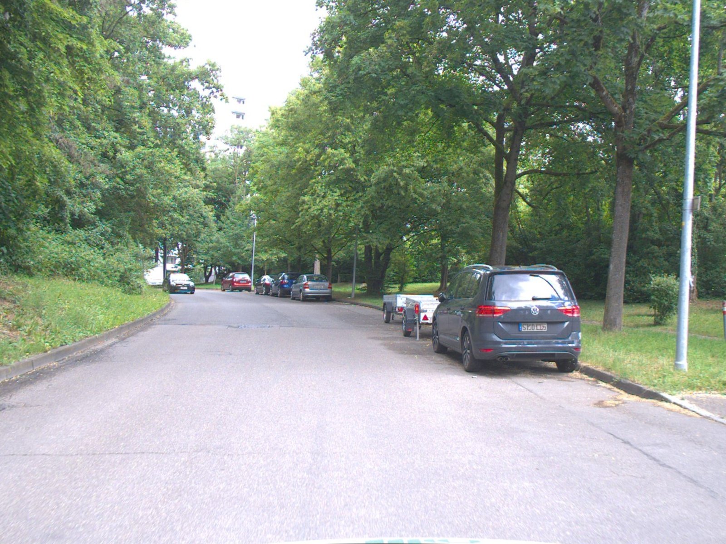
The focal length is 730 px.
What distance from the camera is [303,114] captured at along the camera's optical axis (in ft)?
130

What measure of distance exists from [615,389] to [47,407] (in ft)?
23.5

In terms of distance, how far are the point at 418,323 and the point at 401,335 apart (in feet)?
3.67

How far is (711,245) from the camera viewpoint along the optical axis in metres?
31.1

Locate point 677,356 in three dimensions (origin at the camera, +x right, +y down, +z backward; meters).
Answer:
(5.18, 1.32, -11.91)

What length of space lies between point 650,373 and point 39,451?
764cm

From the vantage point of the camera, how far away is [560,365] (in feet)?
39.9

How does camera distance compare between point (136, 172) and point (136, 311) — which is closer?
point (136, 311)

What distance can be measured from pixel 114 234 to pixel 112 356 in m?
20.8

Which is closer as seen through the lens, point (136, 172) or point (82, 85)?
point (82, 85)

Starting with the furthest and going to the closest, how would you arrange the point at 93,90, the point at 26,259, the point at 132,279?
the point at 132,279, the point at 26,259, the point at 93,90

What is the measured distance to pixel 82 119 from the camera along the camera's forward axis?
105 ft

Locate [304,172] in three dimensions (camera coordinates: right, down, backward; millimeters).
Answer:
(-3493, -5629, -43747)

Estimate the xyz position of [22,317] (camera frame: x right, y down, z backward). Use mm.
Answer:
(-6462, 828, -14115)

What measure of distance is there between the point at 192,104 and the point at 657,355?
29547 mm

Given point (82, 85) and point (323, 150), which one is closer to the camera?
point (82, 85)

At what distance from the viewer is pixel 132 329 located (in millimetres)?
18612

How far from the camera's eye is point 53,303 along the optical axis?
16917 millimetres

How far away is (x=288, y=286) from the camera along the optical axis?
4558 cm

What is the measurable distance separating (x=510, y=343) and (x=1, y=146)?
8950 mm

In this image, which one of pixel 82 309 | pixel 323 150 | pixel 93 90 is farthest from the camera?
pixel 323 150

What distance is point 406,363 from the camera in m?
12.3

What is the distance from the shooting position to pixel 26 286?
60.0 ft
